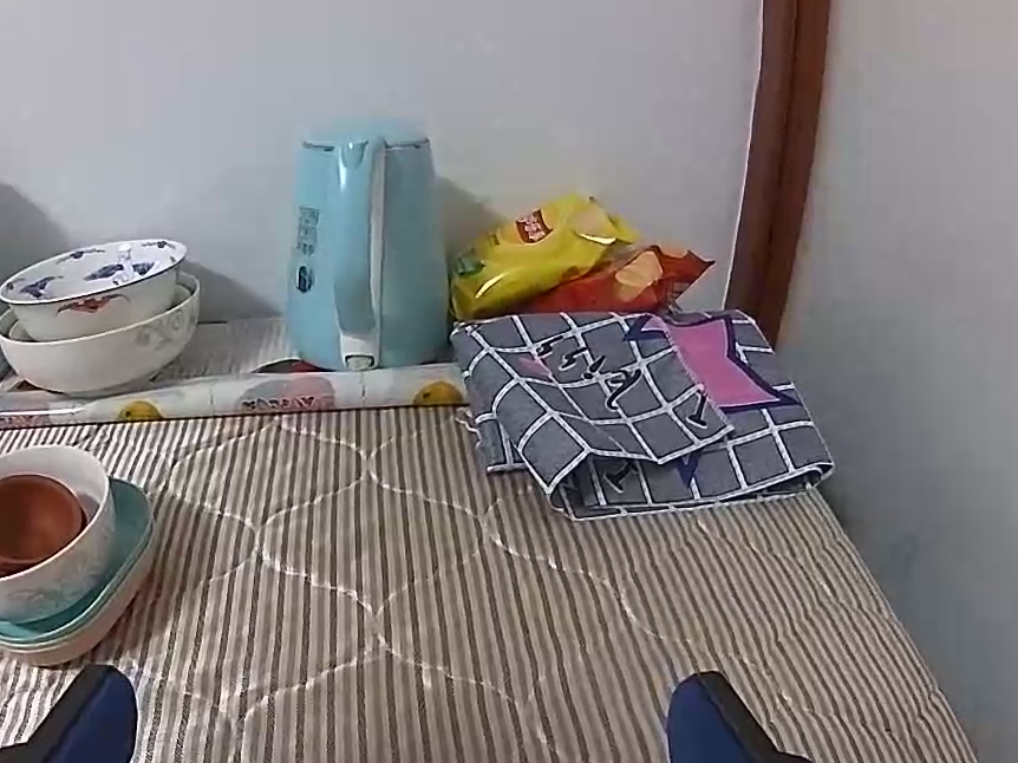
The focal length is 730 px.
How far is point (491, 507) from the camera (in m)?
0.501
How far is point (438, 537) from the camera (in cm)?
47.5
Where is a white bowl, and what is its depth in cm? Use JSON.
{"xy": [57, 582], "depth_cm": 35.8}
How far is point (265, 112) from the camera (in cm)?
62.6
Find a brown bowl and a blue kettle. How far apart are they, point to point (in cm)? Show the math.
Brown bowl: pixel (24, 519), depth ≈ 40.2 cm
Blue kettle: pixel (365, 300), depth ≈ 53.6 cm
Offset in the image plane ≈ 25.8 cm
Depth offset = 53.6 − 40.2 = 13.4 cm
Distance = √(offset in the image plane² + depth offset²) = √(25.8² + 13.4²) = 29.1 cm
